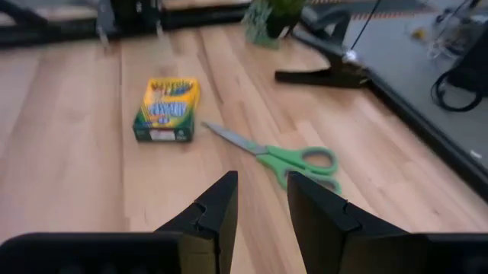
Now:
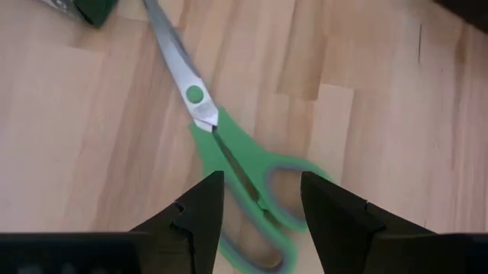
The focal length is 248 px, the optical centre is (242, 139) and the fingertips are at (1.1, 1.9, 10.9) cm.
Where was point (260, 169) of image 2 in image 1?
[297, 156]
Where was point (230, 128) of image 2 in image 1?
[274, 149]
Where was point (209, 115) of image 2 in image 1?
[260, 149]
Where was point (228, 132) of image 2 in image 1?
[274, 150]
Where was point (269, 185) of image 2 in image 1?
[306, 160]
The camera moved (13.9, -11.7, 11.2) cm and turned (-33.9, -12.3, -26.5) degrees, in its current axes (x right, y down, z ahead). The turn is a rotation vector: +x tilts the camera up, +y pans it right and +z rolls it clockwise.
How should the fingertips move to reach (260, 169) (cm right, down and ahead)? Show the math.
In image 1: (297, 156)
Lens distortion: small
With the camera's turn undone = (297, 156) rotated by (33.9, 12.3, 26.5) degrees = (388, 41)
Disparity in x = 388 - 260 = 128 px
Pixels from centre = 388 - 242 = 146 px
Depth = (focal length × move right - pixels from centre × move ahead) / disparity = (248 × 13.9 - 146 × 11.2) / 128 = (3447.2 - 1635.2) / 128 = 1812 / 128 = 14.2 cm
Right of the camera = (x - centre x) × depth / focal length = (260 - 242) × 14.2 / 248 = 1.0 cm
Down from the camera = (y - centre y) × depth / focal length = (169 - 139) × 14.2 / 248 = 1.7 cm
From the fingertips = (right, down, depth) - fingertips = (1.0, 1.7, 14.2) - (1.1, 1.9, 10.9) = (-0.1, -0.2, 3.3) cm
Is that point where the fingertips would close? no
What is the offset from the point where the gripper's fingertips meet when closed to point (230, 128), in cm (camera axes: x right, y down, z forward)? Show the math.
In image 1: (274, 149)
Lens distortion: small
With the camera's turn undone = (274, 149) rotated by (33.9, 12.3, 26.5) degrees = (369, 21)
Disparity in x = 369 - 230 = 139 px
Pixels from centre = 369 - 242 = 127 px
Depth = (focal length × move right - pixels from centre × move ahead) / disparity = (248 × 13.9 - 127 × 11.2) / 139 = (3447.2 - 1422.4) / 139 = 2024.8 / 139 = 14.6 cm
Right of the camera = (x - centre x) × depth / focal length = (230 - 242) × 14.6 / 248 = -0.7 cm
Down from the camera = (y - centre y) × depth / focal length = (128 - 139) × 14.6 / 248 = -0.6 cm
From the fingertips = (right, down, depth) - fingertips = (-0.7, -0.6, 14.6) - (1.1, 1.9, 10.9) = (-1.8, -2.5, 3.7) cm
Is that point where the fingertips would close? no
